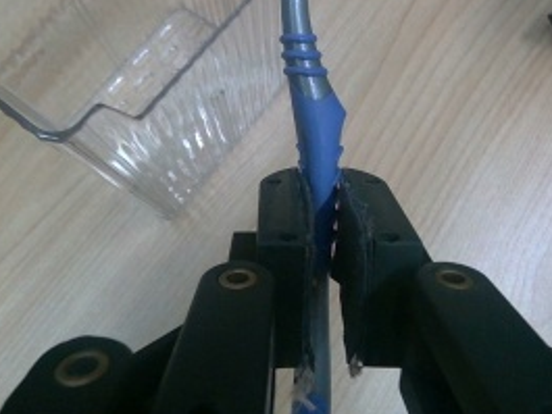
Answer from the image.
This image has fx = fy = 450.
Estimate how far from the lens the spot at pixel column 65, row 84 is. 8.4in
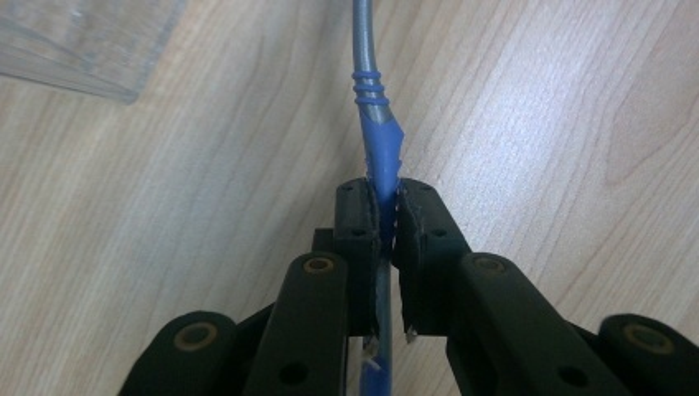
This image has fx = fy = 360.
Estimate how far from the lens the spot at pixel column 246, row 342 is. 2.5in
